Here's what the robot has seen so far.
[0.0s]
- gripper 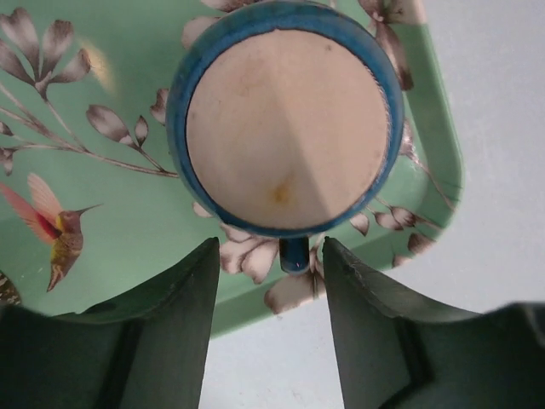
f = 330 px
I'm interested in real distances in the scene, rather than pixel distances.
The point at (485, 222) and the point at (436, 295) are 5.4 cm apart.
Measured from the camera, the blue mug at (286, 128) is 10.2 cm away.
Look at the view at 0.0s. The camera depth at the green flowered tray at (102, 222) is 18.1 cm.
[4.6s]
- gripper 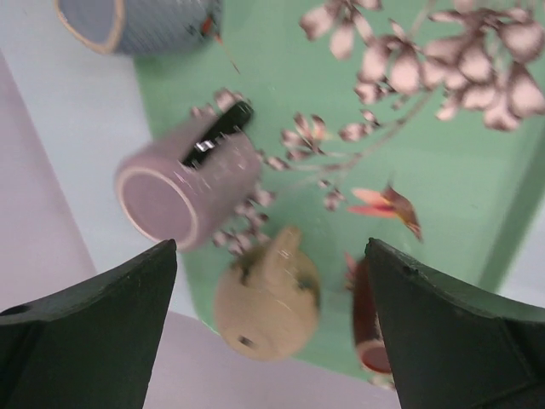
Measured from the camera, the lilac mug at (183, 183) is 22.0 cm away.
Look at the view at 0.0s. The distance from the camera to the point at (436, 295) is 20.7 cm.
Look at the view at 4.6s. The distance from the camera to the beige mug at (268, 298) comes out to 27.4 cm.
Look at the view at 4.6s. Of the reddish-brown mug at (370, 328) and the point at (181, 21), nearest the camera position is the point at (181, 21).
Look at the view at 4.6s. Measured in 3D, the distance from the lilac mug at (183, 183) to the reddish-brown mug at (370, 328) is 17.0 cm.
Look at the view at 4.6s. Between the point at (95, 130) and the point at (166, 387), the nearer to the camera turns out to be the point at (95, 130).
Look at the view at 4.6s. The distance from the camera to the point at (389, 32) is 20.8 cm.
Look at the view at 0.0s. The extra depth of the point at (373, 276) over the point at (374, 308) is 2.5 cm.
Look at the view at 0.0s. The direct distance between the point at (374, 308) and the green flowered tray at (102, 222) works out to 15.8 cm.
